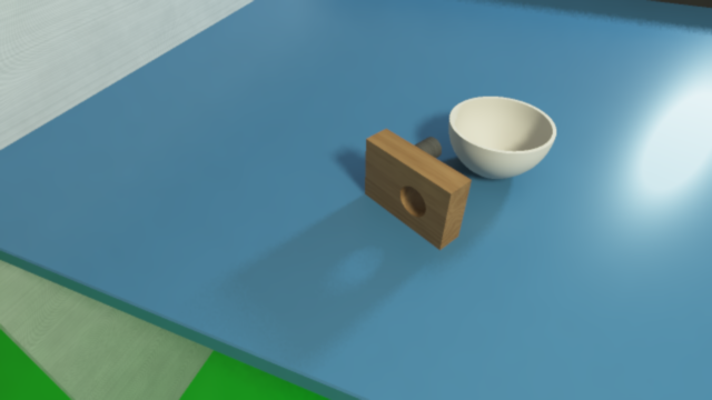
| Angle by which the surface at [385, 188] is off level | 90 degrees |
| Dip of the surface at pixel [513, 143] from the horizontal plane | 49 degrees |
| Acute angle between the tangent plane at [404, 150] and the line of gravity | 90 degrees |
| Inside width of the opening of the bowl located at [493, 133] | 12.4 centimetres |
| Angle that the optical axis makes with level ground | 43 degrees |
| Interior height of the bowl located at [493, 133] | 6.7 centimetres |
